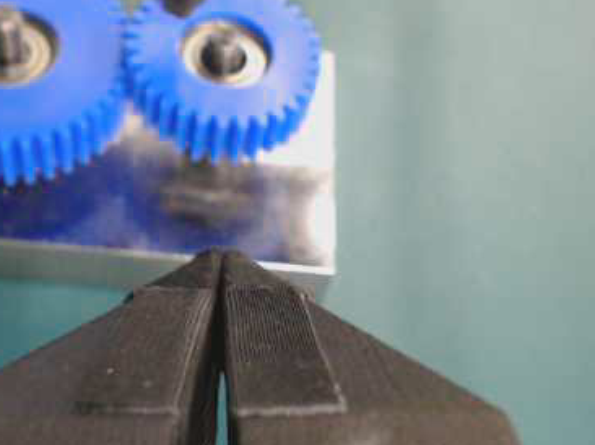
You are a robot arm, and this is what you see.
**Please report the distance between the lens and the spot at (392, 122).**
39.7cm

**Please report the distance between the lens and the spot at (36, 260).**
32.8cm

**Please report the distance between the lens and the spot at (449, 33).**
42.8cm

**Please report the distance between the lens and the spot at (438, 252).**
36.7cm

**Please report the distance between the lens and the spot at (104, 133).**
30.8cm

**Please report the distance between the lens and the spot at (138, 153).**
34.6cm

